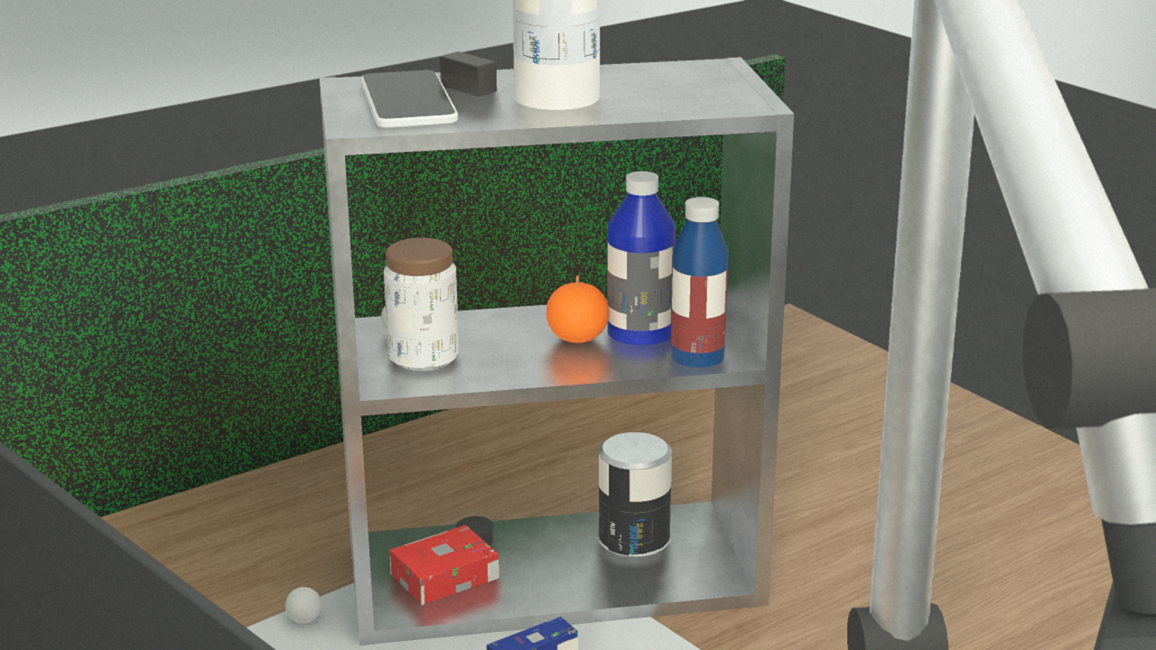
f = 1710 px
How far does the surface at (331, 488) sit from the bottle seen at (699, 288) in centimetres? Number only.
56
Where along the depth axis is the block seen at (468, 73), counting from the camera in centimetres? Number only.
154
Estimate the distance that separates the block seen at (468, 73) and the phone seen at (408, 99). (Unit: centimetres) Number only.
7
